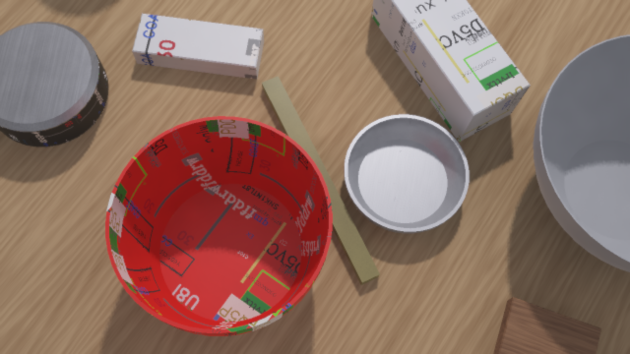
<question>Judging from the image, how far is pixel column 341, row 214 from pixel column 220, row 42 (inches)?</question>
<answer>6.0 inches</answer>
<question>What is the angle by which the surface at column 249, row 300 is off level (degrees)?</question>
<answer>0°</answer>
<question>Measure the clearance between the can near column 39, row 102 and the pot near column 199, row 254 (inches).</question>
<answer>3.0 inches</answer>
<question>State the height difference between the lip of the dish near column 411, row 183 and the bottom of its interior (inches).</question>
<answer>0.7 inches</answer>
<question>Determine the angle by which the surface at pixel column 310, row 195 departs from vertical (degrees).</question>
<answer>11°</answer>
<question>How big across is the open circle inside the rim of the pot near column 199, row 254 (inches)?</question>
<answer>4.9 inches</answer>
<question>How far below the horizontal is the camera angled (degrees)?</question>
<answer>70°</answer>
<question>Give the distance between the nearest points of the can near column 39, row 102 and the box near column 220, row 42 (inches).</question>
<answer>0.9 inches</answer>
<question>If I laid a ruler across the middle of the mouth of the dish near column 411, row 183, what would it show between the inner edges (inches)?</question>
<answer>3.1 inches</answer>
